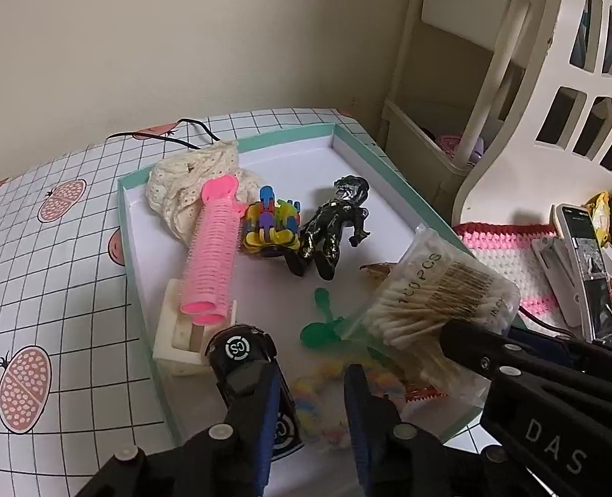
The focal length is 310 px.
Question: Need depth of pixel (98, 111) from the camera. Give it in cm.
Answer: 34.8

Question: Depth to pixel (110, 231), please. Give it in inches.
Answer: 9.4

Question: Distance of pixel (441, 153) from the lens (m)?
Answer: 0.352

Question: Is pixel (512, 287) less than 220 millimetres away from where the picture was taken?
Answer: Yes

